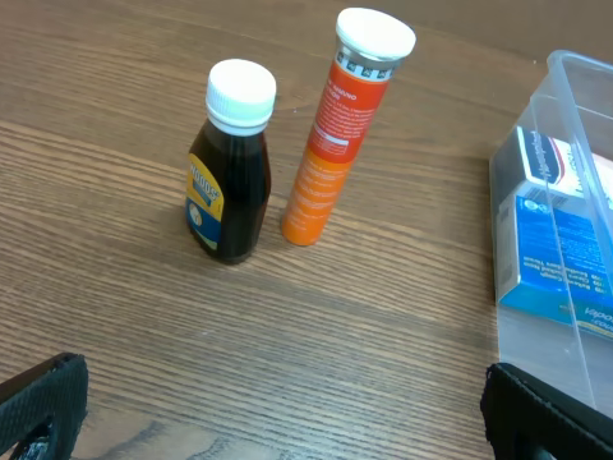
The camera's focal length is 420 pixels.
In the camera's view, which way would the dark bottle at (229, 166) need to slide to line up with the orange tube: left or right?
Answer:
right
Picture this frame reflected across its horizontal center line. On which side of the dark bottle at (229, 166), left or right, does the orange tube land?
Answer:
right
